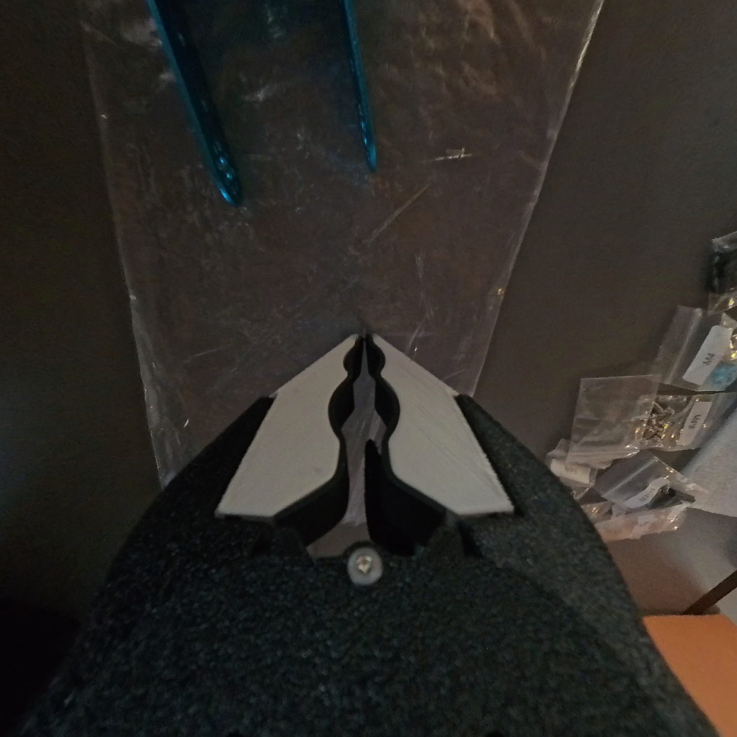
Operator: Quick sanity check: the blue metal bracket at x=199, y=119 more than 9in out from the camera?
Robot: no
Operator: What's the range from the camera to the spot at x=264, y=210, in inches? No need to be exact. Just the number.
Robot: 5
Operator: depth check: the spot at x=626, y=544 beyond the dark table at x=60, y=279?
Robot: yes
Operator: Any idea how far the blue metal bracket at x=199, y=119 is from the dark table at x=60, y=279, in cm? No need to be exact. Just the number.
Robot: 10
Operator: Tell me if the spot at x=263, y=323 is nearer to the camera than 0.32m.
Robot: yes
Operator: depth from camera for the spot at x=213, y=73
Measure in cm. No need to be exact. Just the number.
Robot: 11
